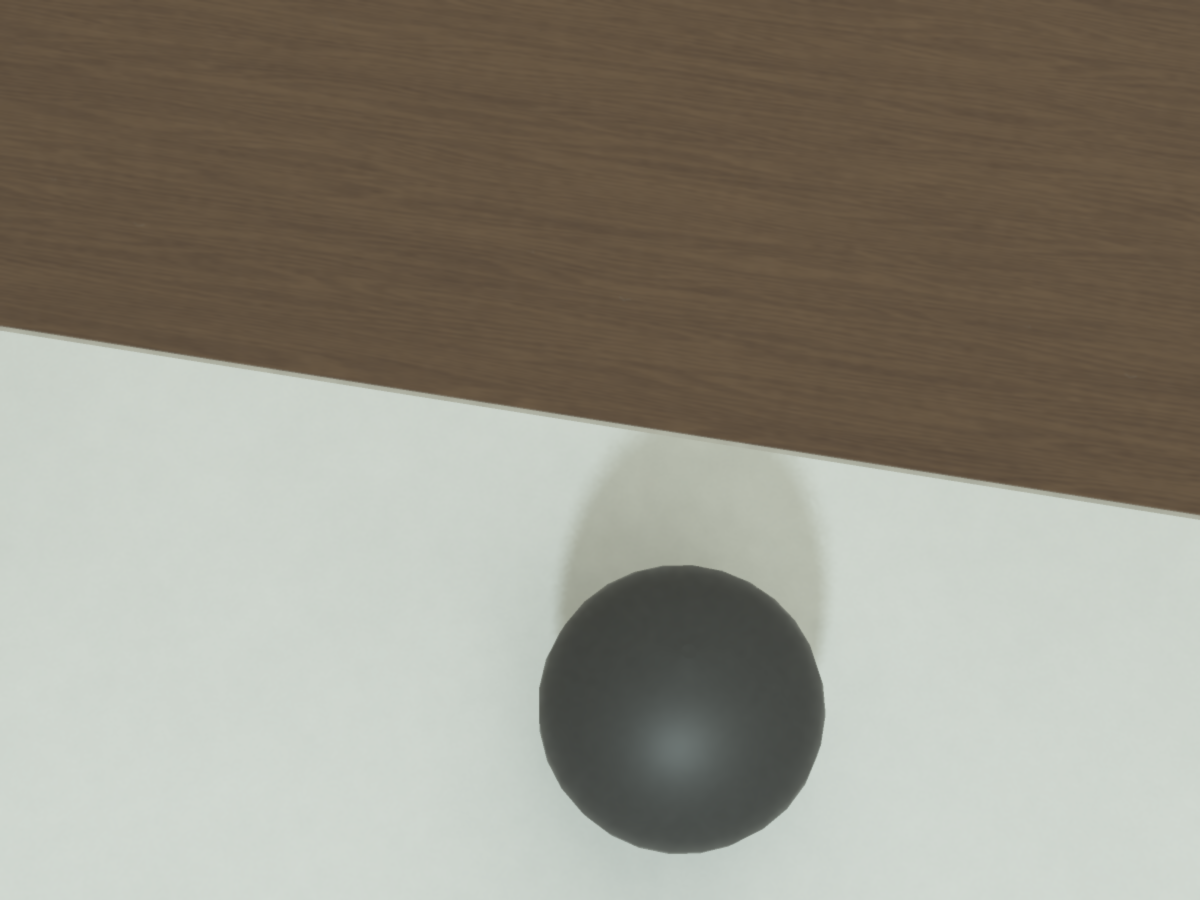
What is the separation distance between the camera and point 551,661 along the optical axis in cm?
25.2

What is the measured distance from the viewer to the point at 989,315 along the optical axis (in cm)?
113.9

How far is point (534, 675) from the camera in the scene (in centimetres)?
28.1

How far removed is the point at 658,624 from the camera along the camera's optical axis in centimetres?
24.2

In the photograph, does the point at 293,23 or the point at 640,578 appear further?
the point at 293,23

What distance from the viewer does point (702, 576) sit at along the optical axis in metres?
0.251

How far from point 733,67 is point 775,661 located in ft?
3.386

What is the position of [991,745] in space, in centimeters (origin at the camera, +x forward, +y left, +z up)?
(27.6, -5.9, -4.4)

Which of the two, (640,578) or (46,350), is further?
(46,350)

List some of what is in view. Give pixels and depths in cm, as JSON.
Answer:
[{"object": "ball", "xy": [681, 709], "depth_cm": 23.7}]

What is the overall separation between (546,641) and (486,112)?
0.964 meters

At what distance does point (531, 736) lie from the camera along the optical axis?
276mm

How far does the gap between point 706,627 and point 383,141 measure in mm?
995

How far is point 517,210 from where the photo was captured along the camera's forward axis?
1174mm

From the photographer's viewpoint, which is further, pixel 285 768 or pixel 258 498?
pixel 258 498

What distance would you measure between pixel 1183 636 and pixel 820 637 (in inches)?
2.21

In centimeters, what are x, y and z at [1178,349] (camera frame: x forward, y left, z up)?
(112.9, -35.4, 6.1)

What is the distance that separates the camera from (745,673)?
0.240m
